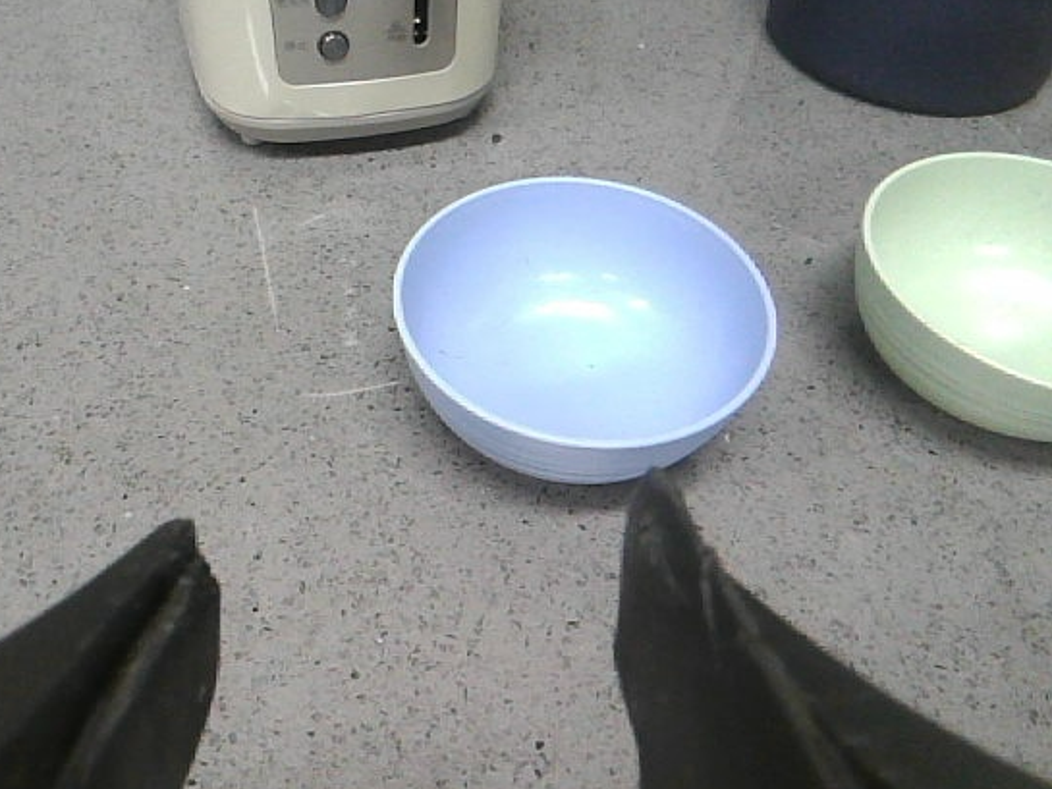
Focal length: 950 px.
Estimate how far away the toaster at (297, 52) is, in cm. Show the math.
Physical size ~ 14.4 cm
Edge pixels: (190, 52), (497, 52)
Size in pixels = 497 - 190 = 307 px
Distance = focal length * physical size / size in pixels = 950 * 14.4 / 307 = 44.6 cm
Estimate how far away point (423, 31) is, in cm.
42.9
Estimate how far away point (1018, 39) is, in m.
0.447
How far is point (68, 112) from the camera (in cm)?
48.9
